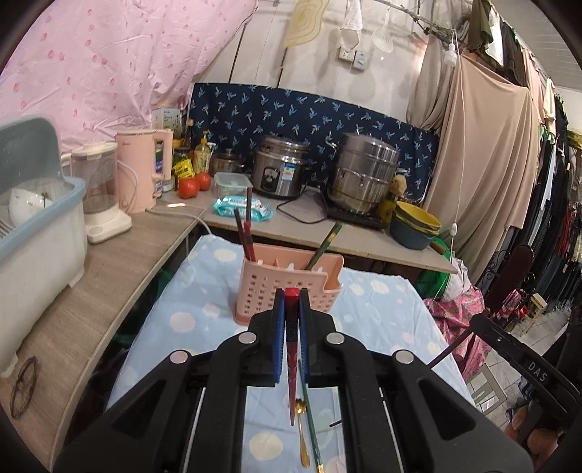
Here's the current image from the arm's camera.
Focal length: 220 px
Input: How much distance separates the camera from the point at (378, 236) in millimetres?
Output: The point at (378, 236) is at a depth of 899 mm.
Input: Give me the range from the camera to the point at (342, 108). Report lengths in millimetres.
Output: Measured from the camera, the point at (342, 108) is 1022 mm away.
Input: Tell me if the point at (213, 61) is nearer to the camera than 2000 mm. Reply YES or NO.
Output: YES
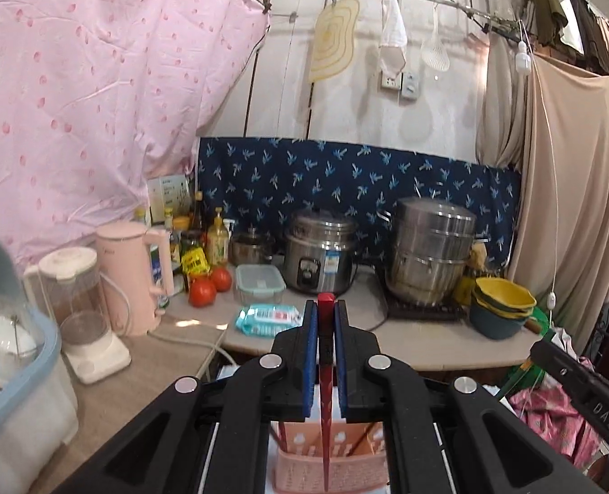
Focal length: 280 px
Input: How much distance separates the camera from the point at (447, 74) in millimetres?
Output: The point at (447, 74) is at a depth of 987 mm.
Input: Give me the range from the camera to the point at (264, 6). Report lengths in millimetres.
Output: Measured from the camera, the point at (264, 6) is 894 mm away.
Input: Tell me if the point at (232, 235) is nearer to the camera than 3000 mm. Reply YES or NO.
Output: YES
